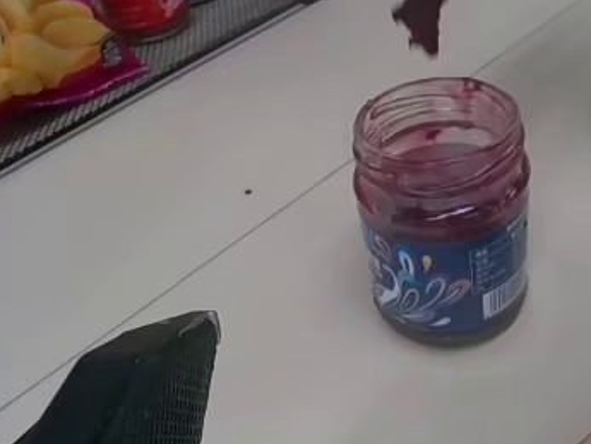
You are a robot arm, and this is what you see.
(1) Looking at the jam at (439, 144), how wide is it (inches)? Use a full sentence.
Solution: The width across the jam at (439, 144) works out to 2.2 inches.
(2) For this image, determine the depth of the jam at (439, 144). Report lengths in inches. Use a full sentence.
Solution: Seen from the camera, the jam at (439, 144) lies at a depth of 8.7 inches.
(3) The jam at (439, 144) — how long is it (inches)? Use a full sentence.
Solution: A ruler laid along the jam at (439, 144) would read about 3.6 inches.
